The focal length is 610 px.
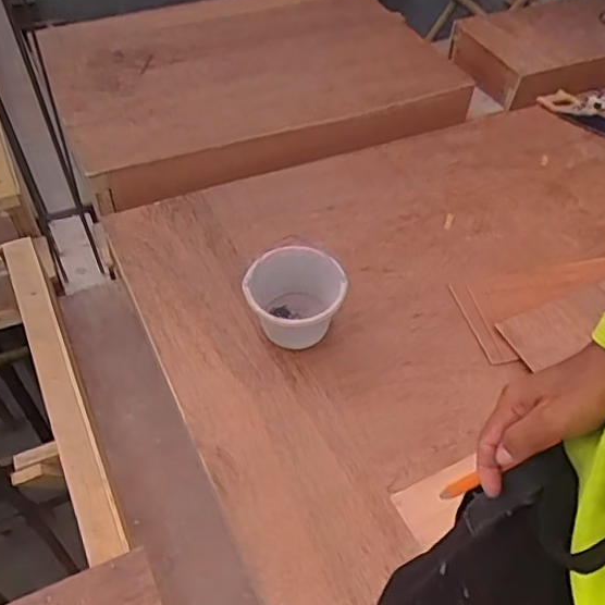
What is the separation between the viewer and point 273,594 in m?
1.171

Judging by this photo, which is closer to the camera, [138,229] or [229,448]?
[229,448]

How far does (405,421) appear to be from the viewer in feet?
4.685

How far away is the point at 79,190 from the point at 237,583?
1.509 meters

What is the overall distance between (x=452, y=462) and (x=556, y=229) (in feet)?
3.144

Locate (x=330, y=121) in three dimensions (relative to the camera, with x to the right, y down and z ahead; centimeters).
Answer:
(11.3, -73.8, 246.6)

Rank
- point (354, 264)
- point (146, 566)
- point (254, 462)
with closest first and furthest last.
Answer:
point (146, 566)
point (254, 462)
point (354, 264)

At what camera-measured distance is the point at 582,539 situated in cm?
42.3

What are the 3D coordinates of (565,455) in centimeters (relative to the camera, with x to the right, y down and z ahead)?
(20.0, 11.6, 46.6)

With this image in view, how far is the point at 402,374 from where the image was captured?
5.007ft

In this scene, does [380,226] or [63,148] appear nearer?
[380,226]

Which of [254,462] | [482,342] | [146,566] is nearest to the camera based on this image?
[146,566]

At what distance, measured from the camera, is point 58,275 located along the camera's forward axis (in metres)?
1.925

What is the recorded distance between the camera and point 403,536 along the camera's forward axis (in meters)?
1.250

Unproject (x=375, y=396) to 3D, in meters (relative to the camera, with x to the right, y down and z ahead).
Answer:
(0.177, 0.227, 1.468)

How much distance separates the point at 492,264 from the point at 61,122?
1574 mm

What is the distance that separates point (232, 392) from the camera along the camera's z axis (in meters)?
1.442

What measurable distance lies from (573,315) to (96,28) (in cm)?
211.8

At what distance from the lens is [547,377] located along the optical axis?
1.535 feet

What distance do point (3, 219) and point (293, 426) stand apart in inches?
45.92

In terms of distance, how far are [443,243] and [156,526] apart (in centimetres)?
114.9

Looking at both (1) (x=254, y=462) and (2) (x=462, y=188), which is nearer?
(1) (x=254, y=462)

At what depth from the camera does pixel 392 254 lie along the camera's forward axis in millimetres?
1826
